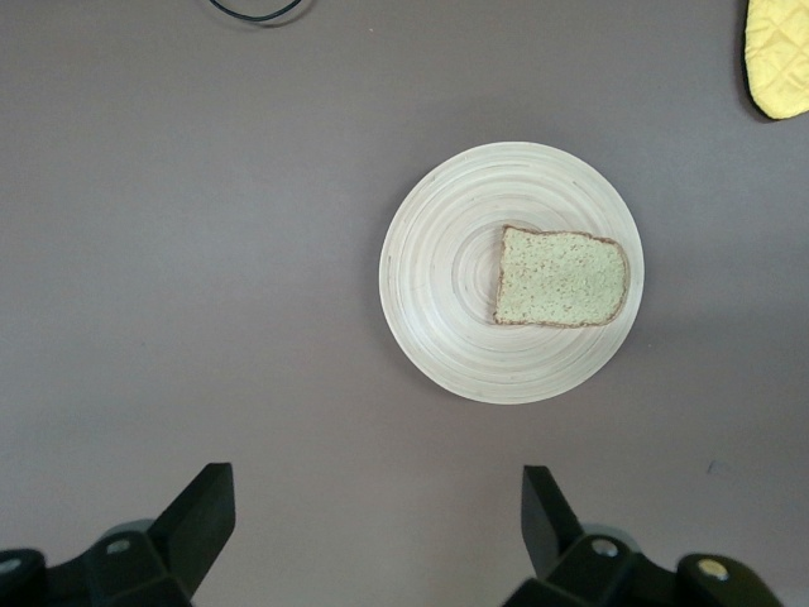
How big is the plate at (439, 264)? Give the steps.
Real size ≈ 30.2 cm
Opposite edges: (379, 273), (642, 273)
Apparent size = 642 - 379 = 263 px
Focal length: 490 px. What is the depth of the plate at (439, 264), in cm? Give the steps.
Depth = focal length * real size / apparent size = 490 * 30.2 / 263 = 56.3 cm
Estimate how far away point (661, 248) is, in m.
0.591
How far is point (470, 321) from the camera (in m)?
0.603
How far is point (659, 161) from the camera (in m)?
0.578
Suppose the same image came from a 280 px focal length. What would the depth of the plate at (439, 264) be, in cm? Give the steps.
Depth = focal length * real size / apparent size = 280 * 30.2 / 263 = 32.2 cm
